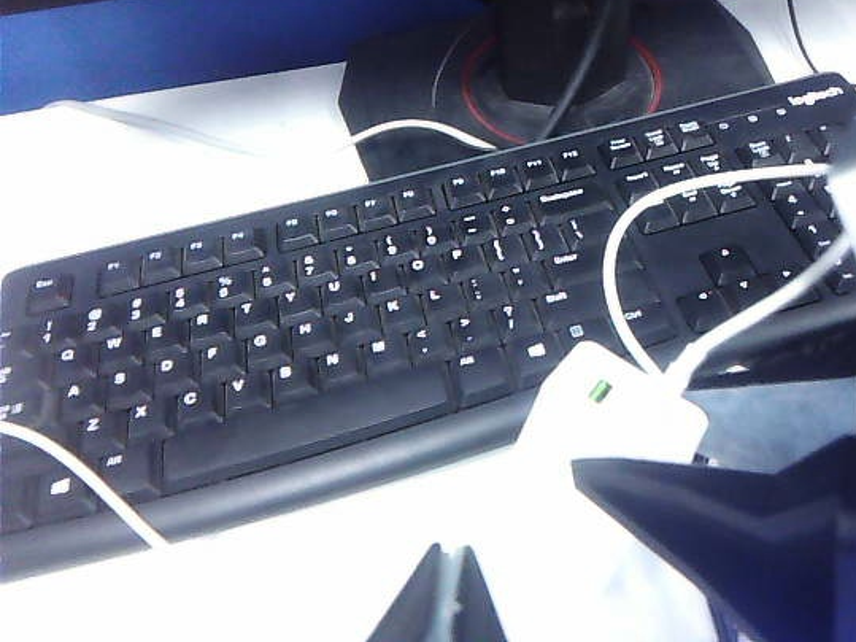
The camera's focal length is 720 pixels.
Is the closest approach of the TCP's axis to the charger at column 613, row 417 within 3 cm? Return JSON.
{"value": false}
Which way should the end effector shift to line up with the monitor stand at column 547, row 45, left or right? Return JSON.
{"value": "right"}
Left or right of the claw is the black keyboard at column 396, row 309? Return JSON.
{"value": "left"}
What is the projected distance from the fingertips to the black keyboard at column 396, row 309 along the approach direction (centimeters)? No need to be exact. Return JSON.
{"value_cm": 20}
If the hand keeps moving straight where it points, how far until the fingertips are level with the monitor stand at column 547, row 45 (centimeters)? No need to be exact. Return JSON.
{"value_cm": 35}
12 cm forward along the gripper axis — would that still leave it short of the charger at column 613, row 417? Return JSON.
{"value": false}
